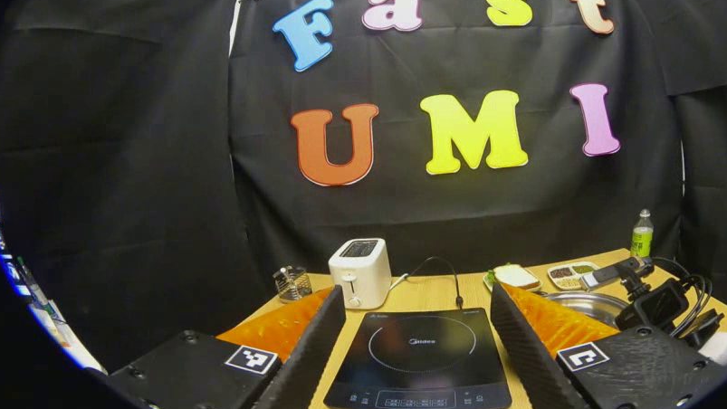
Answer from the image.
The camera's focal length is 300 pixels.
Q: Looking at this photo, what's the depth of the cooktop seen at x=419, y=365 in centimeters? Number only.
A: 39.6
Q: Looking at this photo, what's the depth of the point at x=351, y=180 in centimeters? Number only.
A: 92.6
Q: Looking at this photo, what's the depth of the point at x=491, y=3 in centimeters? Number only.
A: 73.5
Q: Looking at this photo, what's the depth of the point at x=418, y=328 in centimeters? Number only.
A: 50.6
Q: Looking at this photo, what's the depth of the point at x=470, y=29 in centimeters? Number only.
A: 77.4
